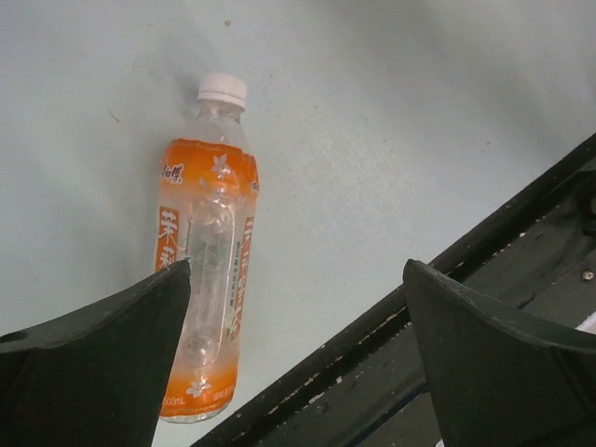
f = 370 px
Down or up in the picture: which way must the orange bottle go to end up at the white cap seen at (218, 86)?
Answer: up
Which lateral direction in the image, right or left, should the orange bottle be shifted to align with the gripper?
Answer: right
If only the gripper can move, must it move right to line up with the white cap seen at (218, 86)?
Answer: no
